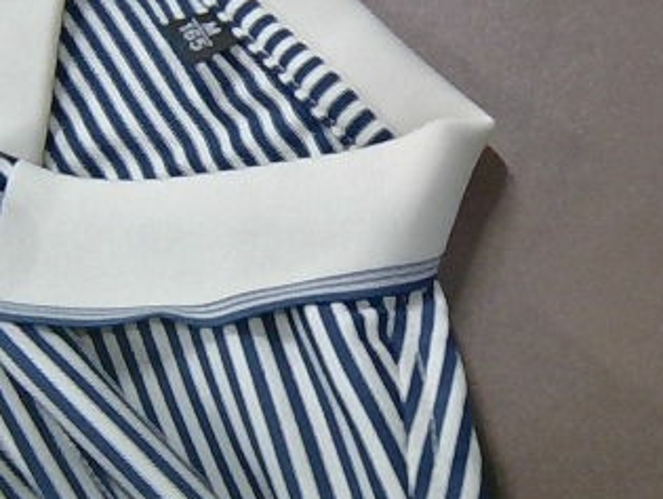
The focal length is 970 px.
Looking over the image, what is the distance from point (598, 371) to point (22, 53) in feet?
0.569

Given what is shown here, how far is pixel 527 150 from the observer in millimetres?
235

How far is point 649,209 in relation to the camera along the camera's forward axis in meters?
0.222

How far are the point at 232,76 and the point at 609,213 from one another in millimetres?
101

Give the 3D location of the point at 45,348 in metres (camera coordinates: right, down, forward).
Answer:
(-0.069, 0.024, 0.240)

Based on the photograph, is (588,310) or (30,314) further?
(30,314)

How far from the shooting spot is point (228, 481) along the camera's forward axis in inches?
8.72

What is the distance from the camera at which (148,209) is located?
9.60 inches

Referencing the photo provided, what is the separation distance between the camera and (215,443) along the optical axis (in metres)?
0.225

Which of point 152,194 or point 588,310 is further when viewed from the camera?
point 152,194

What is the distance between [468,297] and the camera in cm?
22.8

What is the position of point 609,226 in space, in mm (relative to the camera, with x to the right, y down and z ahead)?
(65, -5, 224)

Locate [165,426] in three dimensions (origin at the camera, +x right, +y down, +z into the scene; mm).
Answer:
(-39, 42, 231)

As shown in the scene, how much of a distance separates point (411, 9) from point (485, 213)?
0.060 meters

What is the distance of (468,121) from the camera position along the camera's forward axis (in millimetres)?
229

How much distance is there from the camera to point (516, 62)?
0.795 feet

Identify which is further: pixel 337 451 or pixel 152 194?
pixel 152 194

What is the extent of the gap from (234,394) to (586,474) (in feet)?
0.267

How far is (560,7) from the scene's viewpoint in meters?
0.243

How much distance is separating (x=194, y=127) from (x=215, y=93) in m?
0.010

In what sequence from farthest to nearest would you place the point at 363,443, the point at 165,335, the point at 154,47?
the point at 154,47, the point at 165,335, the point at 363,443

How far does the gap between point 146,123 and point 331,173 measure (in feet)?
0.187

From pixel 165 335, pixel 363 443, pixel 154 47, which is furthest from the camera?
pixel 154 47
